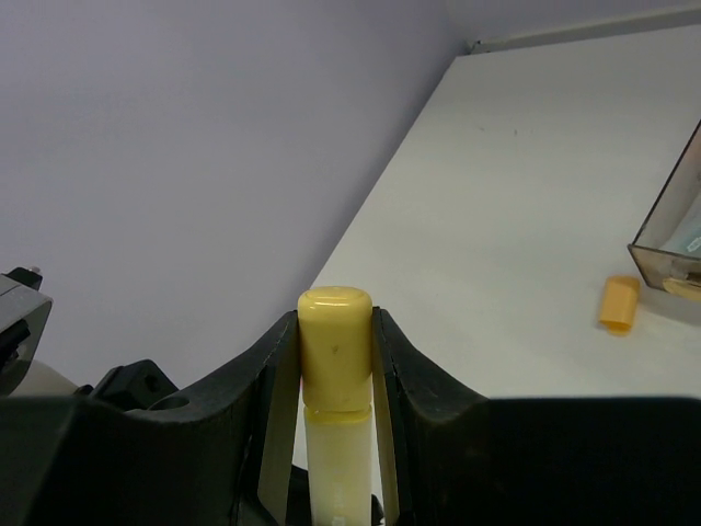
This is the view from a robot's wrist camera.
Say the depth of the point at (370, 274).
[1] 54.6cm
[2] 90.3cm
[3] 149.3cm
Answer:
1
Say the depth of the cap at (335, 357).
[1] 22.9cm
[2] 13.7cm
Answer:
2
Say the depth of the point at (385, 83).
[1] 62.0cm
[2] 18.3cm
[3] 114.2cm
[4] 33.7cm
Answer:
1
